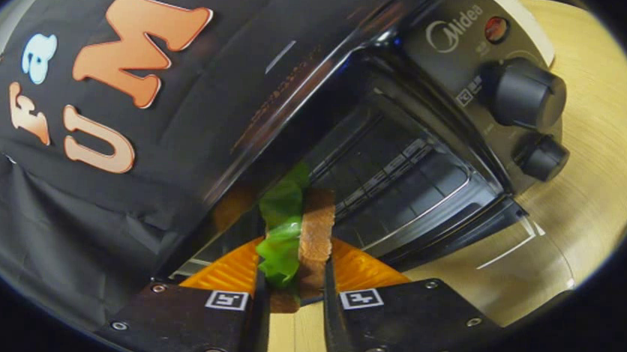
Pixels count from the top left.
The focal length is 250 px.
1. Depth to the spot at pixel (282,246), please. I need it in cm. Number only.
11.3
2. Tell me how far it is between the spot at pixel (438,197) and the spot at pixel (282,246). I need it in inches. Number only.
4.8
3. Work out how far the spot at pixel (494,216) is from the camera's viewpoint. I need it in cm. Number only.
12.9
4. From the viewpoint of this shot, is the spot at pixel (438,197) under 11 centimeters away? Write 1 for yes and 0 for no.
0
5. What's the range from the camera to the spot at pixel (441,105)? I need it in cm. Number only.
7.9
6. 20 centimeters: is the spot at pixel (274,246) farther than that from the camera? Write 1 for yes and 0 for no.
0
